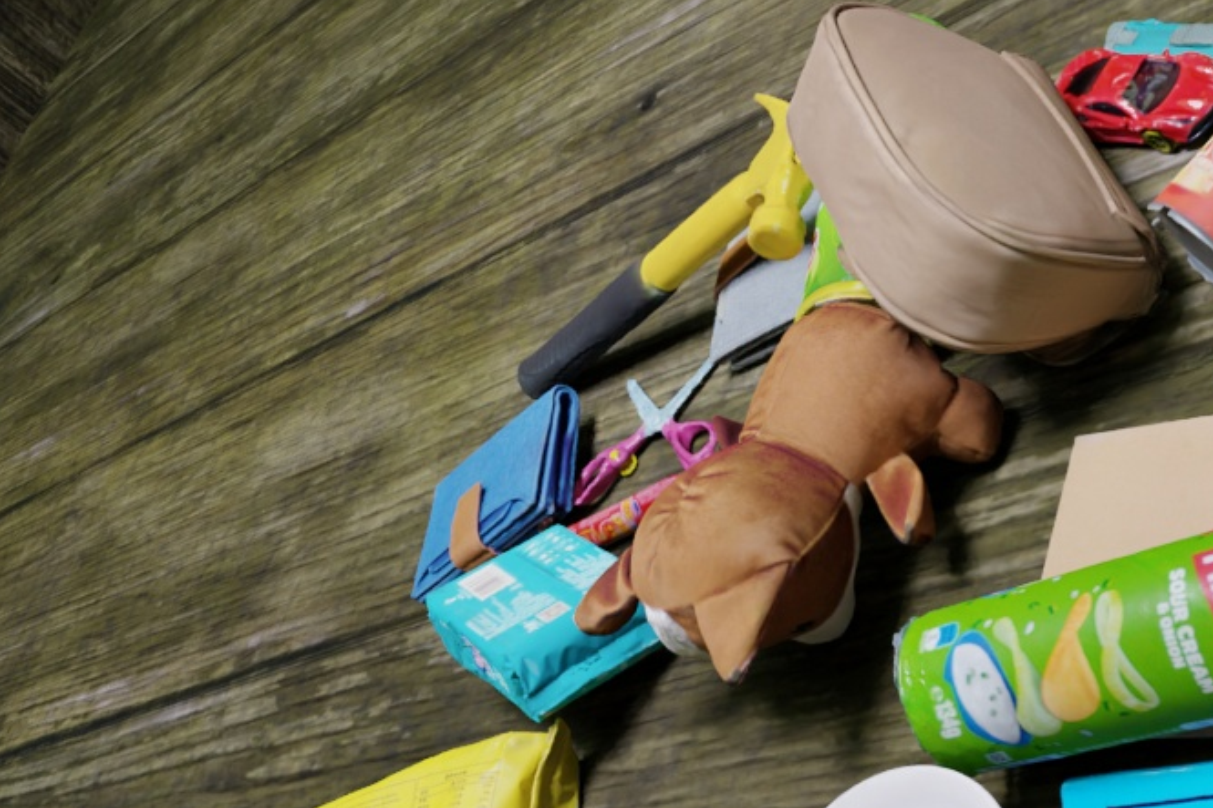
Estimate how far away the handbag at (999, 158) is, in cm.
78.4
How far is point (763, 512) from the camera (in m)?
0.711
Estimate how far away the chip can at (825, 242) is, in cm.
90.1
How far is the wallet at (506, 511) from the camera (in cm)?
103.6
